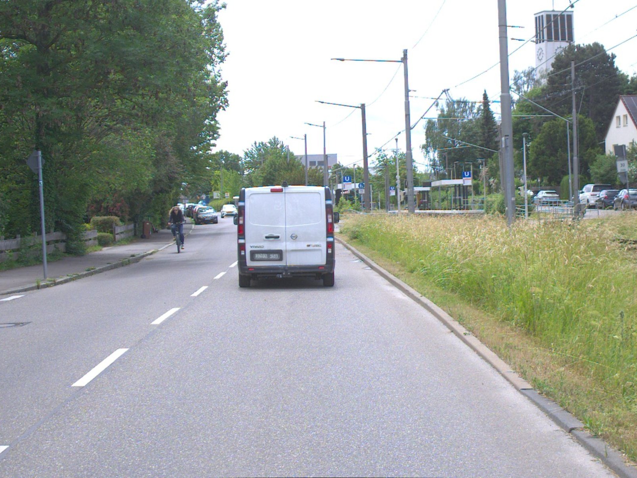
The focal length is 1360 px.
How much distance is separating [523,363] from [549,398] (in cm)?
162

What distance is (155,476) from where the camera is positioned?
7.77 m

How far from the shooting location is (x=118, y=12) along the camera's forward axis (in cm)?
4648

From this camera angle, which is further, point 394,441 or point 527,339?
point 527,339

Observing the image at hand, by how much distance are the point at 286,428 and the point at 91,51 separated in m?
37.3

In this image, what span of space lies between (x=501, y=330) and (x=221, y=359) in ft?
11.2

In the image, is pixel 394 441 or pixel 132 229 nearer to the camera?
pixel 394 441

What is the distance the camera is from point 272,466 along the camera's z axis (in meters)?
8.06

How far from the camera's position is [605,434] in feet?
28.9

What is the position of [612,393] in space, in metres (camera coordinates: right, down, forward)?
(2.26, 1.18, 10.49)

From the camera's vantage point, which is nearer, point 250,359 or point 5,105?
point 250,359

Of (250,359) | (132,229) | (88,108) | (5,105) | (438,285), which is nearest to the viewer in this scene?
(250,359)

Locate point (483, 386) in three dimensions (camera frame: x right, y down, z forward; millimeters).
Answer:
(1375, 1224, 11398)

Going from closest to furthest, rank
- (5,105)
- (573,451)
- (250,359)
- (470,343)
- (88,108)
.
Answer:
(573,451)
(250,359)
(470,343)
(5,105)
(88,108)

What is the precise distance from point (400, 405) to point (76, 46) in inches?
1450

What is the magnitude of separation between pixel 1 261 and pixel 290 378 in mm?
24548

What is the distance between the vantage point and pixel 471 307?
736 inches

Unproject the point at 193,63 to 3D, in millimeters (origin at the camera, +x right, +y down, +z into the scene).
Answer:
(-3848, -5333, 41855)

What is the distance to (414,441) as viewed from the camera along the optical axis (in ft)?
29.1

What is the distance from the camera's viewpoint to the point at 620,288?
15.2 m

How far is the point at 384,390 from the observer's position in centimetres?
1124

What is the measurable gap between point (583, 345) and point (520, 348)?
97cm

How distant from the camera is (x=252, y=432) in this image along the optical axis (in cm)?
930
